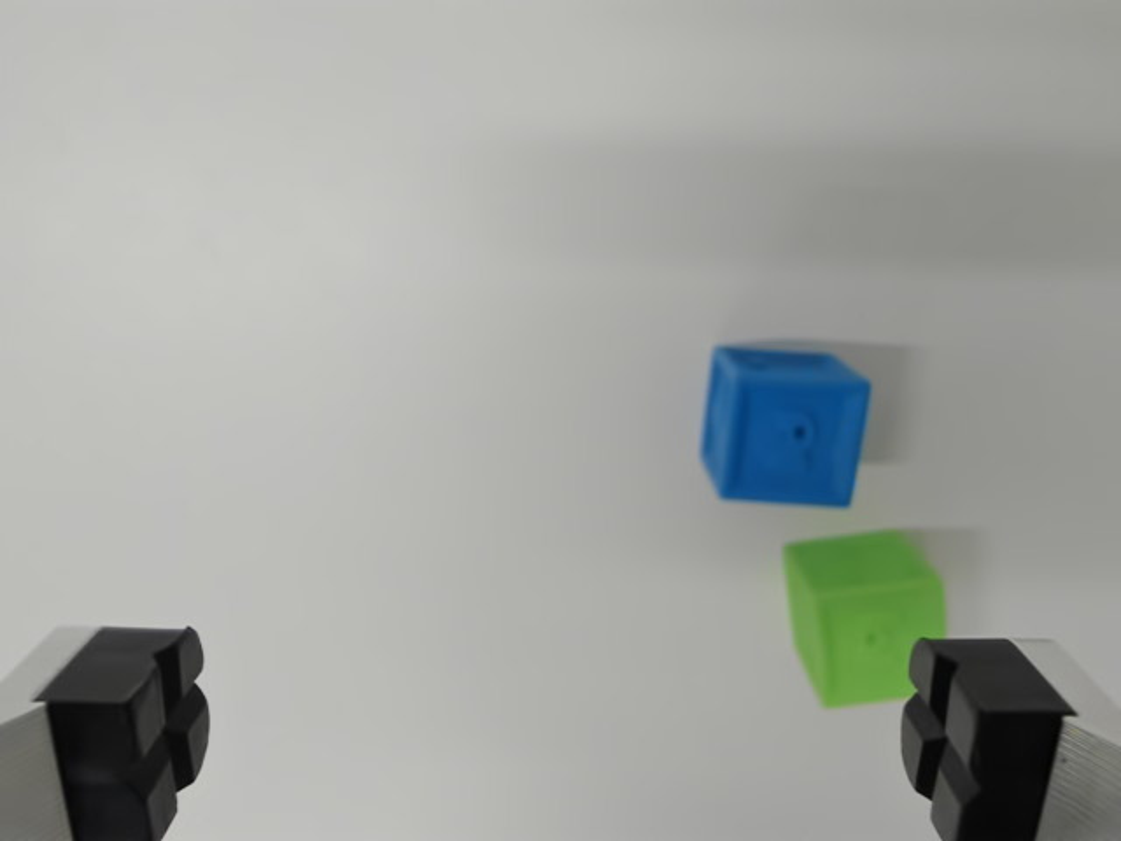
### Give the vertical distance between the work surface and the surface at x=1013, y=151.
It's 0 in up.

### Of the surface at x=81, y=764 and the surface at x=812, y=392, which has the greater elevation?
It's the surface at x=81, y=764.

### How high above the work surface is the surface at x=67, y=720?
Its height is 13 in.

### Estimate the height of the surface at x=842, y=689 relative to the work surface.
Its height is 2 in.

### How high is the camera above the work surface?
It's 16 in up.

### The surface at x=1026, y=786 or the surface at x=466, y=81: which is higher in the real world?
It's the surface at x=1026, y=786.

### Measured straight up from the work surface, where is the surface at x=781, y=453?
It's 2 in up.

